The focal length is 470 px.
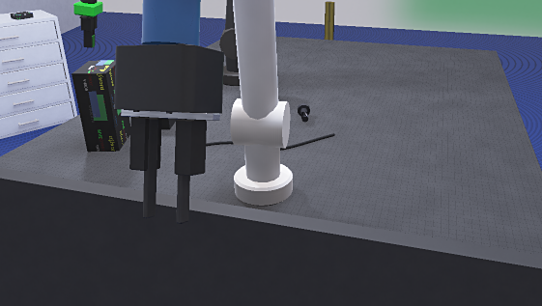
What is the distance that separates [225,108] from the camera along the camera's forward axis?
1.195 meters

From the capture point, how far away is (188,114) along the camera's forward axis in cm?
39.7

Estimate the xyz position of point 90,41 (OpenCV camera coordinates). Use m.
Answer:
(-0.496, -0.309, 1.328)

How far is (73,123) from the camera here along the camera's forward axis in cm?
113.3

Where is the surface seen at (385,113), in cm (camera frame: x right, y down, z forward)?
(28.1, -9.7, 114.2)

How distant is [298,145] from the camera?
0.986 metres

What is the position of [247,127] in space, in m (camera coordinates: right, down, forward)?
(-0.036, -0.039, 0.744)

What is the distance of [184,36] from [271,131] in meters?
0.362

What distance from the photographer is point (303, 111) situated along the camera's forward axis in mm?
1105

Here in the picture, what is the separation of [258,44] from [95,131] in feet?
1.511

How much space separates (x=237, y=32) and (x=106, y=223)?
1.032 feet

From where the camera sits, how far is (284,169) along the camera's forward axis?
83.1 centimetres

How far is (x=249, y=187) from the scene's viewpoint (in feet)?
2.566

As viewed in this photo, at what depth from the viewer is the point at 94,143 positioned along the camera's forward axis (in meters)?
0.985

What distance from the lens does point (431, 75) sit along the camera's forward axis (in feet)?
4.601

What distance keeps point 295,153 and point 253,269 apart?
475 mm

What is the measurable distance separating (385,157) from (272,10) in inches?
16.16
